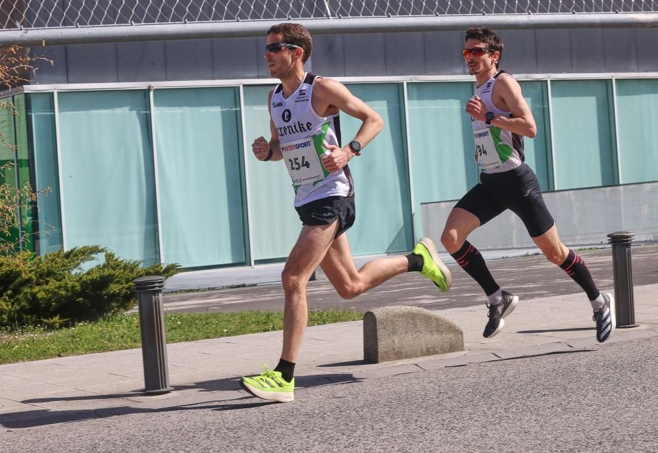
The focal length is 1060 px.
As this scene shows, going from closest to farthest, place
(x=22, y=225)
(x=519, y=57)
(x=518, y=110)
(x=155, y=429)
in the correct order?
1. (x=155, y=429)
2. (x=518, y=110)
3. (x=22, y=225)
4. (x=519, y=57)

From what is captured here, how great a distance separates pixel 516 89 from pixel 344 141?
12.1 meters

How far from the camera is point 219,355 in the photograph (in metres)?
8.32

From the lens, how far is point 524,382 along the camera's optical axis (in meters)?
6.43

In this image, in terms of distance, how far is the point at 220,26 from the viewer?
1600 cm

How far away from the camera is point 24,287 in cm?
1022

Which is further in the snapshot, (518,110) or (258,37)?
(258,37)

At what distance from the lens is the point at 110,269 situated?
10961mm

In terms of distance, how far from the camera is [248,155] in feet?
59.6

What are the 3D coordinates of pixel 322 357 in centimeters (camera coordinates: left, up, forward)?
(5, -98, 796)

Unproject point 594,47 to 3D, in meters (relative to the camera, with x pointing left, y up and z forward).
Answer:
(-5.22, 3.52, 20.88)

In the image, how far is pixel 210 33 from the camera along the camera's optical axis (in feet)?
52.4

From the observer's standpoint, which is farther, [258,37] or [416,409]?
[258,37]

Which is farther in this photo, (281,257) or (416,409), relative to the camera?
(281,257)

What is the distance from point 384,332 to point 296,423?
193cm

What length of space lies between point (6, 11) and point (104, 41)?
2317 millimetres

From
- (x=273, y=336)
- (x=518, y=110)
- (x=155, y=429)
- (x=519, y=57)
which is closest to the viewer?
(x=155, y=429)

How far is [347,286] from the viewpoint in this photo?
660 cm

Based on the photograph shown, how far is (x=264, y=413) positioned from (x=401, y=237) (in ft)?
45.0

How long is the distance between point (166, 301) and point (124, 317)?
2.78 m

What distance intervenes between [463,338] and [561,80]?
45.0 feet

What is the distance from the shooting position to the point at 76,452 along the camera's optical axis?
524cm

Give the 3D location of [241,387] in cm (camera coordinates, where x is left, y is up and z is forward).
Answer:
(51, -94, 617)
